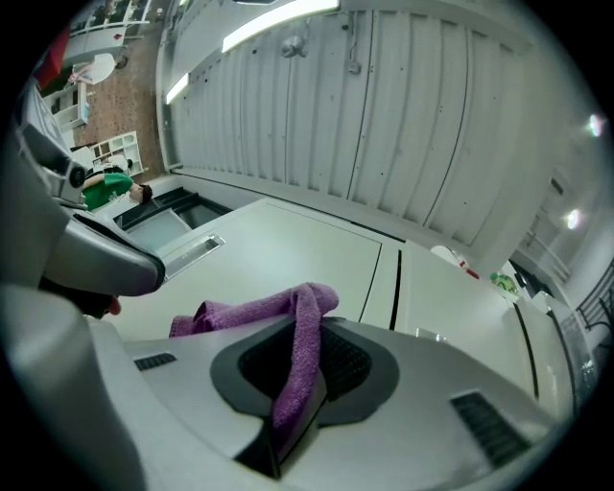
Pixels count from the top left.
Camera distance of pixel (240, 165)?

67.7 inches

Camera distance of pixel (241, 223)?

9.9 inches

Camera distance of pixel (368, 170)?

42.0 inches

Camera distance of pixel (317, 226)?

10.2 inches

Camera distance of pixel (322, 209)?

47.8 inches

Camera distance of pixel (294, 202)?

51.5 inches

